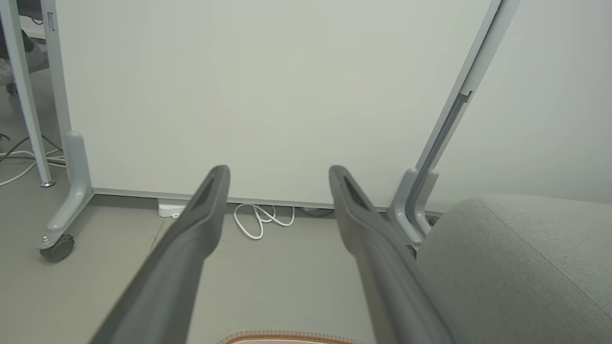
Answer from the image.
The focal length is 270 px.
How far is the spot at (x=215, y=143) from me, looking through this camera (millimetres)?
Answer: It's roughly 695 millimetres from the lens.
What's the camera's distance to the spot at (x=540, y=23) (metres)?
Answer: Looks like 0.675 metres.
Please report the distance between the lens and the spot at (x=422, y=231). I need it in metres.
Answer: It's roughly 0.912 metres from the lens.
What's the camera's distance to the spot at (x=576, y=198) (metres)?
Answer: Roughly 1.089 metres from the viewpoint.
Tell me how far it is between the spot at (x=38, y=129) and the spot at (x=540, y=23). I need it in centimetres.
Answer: Somewhere around 140.4 centimetres.
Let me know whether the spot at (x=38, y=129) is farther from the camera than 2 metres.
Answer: Nope.
